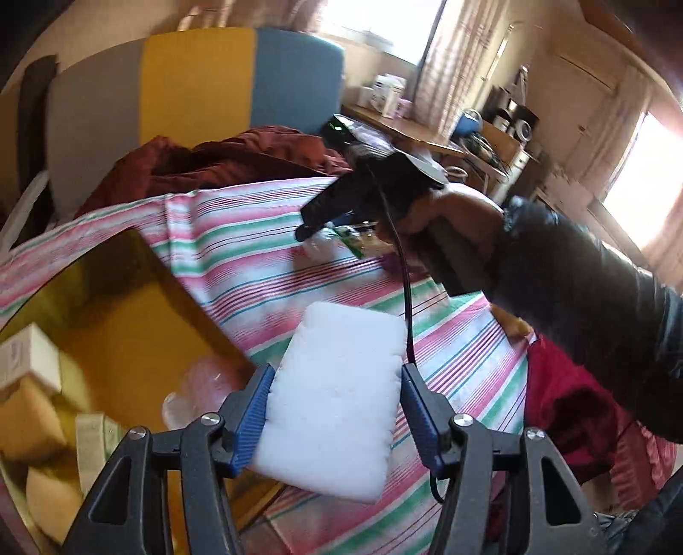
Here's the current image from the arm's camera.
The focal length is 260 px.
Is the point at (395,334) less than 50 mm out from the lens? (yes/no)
No
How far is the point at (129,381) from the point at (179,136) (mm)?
I'd say 800 mm.
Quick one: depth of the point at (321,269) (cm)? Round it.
The point at (321,269) sits about 31 cm away.
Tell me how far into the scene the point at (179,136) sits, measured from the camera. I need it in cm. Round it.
Roughly 61 cm.
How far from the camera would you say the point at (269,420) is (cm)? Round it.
The point at (269,420) sits about 10 cm away.
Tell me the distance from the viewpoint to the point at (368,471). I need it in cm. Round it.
Estimated at 8 cm.
